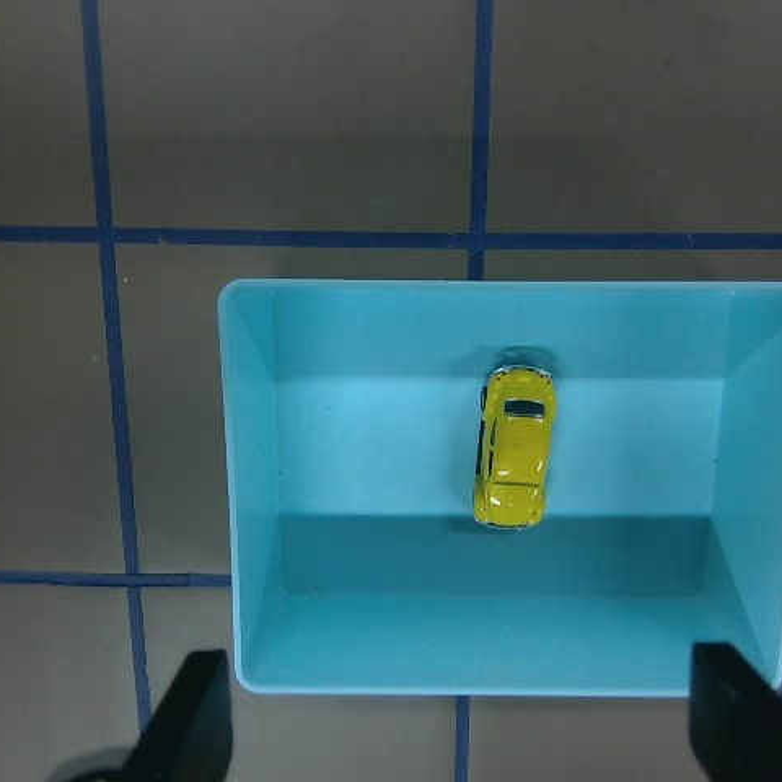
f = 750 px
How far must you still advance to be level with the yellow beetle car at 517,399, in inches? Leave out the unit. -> 12.7
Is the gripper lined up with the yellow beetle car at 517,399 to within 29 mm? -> nope
